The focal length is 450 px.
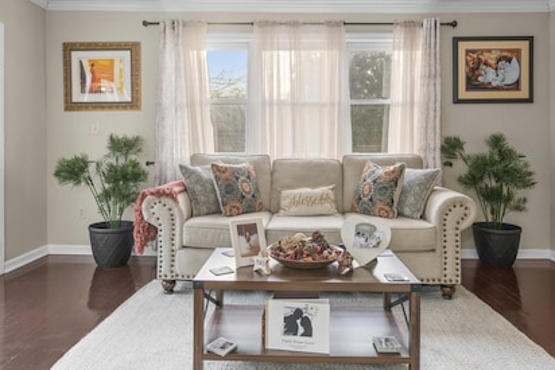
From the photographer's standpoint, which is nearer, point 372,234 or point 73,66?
point 372,234

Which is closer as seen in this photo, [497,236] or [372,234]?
[372,234]

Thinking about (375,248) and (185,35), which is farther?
(185,35)

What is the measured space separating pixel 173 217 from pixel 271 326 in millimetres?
1495

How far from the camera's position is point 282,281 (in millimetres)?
2163

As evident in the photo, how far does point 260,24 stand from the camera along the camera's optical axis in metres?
4.26

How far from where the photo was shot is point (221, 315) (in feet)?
8.57

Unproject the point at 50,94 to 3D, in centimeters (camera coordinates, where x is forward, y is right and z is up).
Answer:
(450, -226, 90)

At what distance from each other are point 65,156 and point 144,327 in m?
2.42

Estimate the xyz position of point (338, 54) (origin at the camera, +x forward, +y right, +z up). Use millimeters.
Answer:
(4277, 593, 1265)

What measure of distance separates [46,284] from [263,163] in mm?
2000

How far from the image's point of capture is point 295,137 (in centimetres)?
437

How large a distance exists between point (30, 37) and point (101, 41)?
24.4 inches

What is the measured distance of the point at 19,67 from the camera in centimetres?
406

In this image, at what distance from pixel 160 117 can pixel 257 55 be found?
1.11 metres

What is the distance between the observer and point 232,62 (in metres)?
4.46

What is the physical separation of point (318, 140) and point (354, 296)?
164cm

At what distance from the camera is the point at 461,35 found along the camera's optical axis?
4326 mm

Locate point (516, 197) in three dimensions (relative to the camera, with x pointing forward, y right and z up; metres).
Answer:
(4.40, 2.33, -0.11)

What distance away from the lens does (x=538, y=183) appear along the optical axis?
4.40m

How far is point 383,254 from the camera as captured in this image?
267cm
